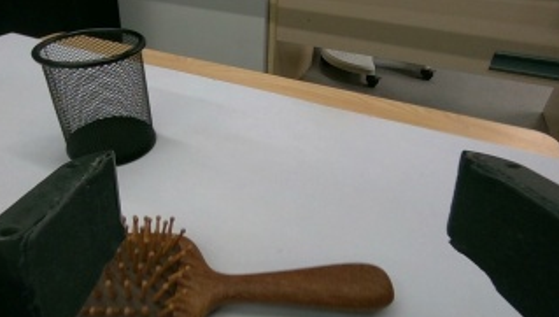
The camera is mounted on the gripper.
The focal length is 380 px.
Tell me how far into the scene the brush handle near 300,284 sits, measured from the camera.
about 22.4 cm
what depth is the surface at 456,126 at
about 45.6 cm
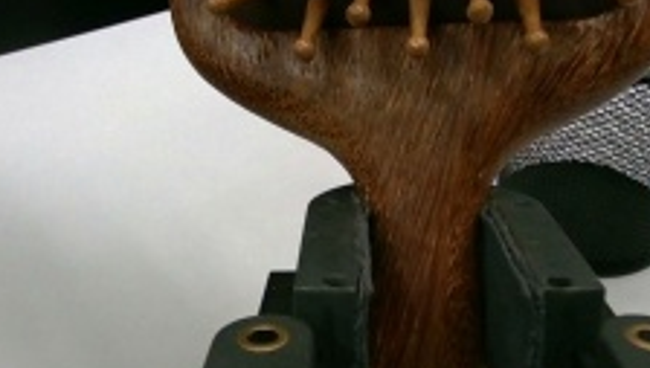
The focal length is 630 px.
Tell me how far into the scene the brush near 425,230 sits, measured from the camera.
about 8.7 cm
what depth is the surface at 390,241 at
about 8.7 cm
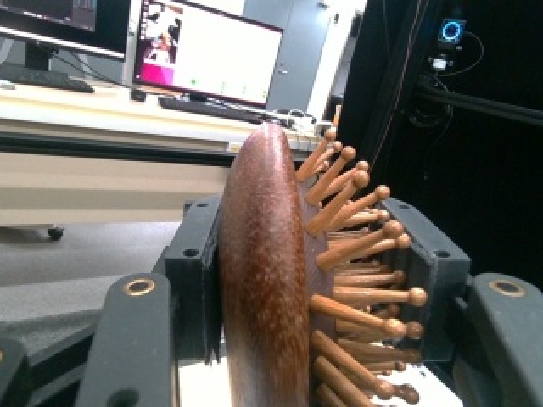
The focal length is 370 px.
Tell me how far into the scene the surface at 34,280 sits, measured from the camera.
about 139.8 cm
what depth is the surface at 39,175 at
about 114.2 cm
